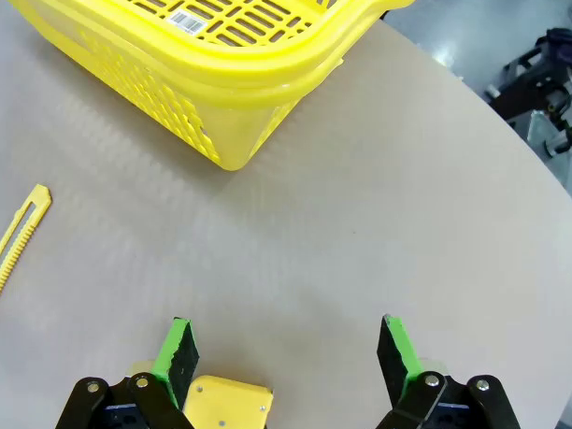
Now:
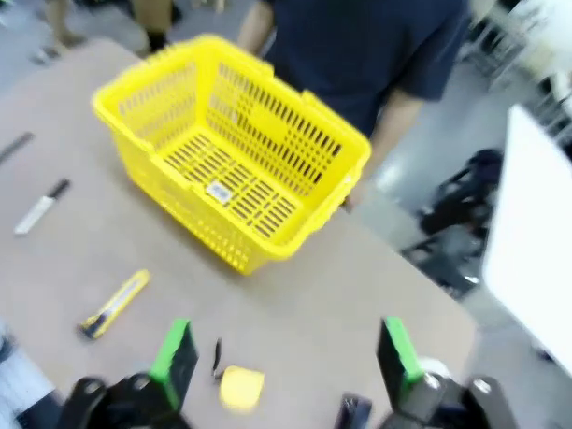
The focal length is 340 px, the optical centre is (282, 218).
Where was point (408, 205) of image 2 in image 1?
[473, 86]
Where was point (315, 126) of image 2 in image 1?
out of view
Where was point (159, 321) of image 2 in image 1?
[72, 276]
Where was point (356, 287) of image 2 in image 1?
[455, 187]
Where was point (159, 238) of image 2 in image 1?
[74, 121]
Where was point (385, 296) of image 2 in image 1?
[501, 206]
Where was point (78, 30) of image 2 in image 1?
out of view
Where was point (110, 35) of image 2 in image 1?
out of view
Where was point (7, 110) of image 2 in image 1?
out of view
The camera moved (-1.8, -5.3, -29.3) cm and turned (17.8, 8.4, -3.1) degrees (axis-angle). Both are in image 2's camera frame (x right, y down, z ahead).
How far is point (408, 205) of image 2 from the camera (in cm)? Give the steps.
In image 1: (473, 86)
Lens distortion: too large to triangulate
Estimated depth ≈ 204.8 cm
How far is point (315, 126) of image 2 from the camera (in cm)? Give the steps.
In image 1: out of view, so can't triangulate
Estimated depth ≈ 52.9 cm
